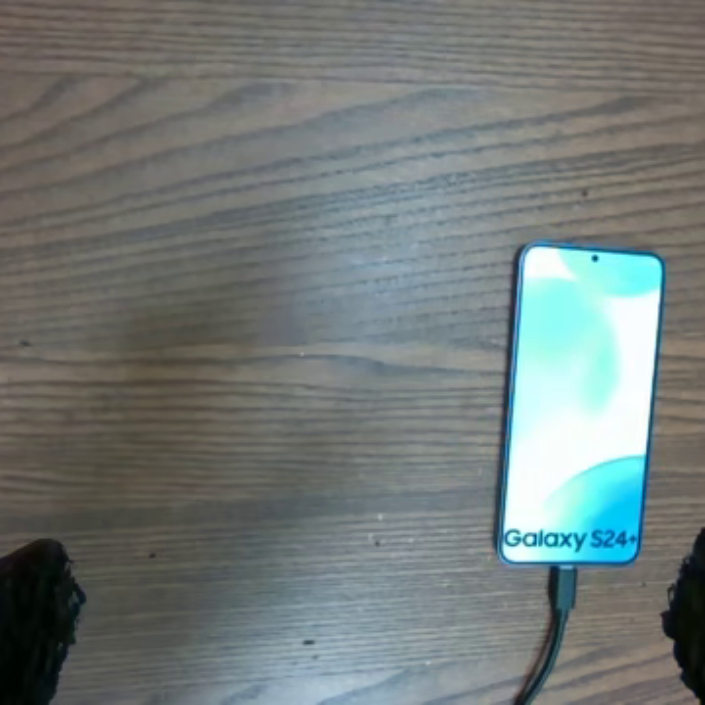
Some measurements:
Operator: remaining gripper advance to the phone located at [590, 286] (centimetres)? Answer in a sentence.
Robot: For the fingertips to be even with the phone located at [590, 286], the arm must advance 22.1 centimetres.
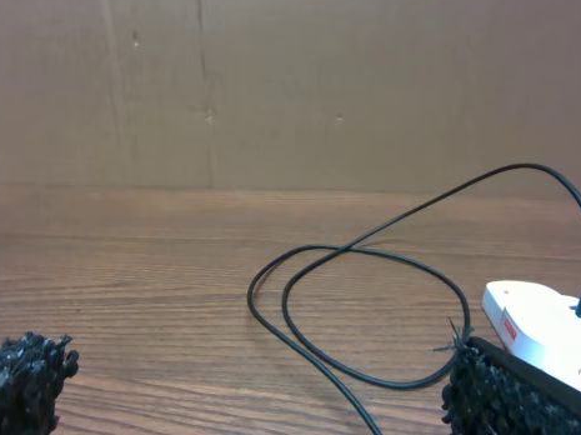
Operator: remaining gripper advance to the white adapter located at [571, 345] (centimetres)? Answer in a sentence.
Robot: For the fingertips to be even with the white adapter located at [571, 345], the arm must advance 13.4 centimetres.
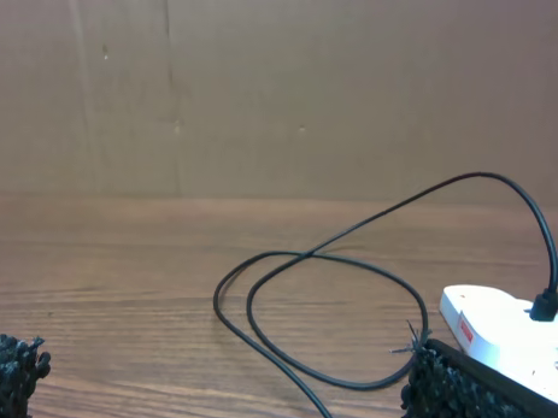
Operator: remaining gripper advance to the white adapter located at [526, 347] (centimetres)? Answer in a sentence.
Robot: For the fingertips to be even with the white adapter located at [526, 347], the arm must advance 13.4 centimetres.
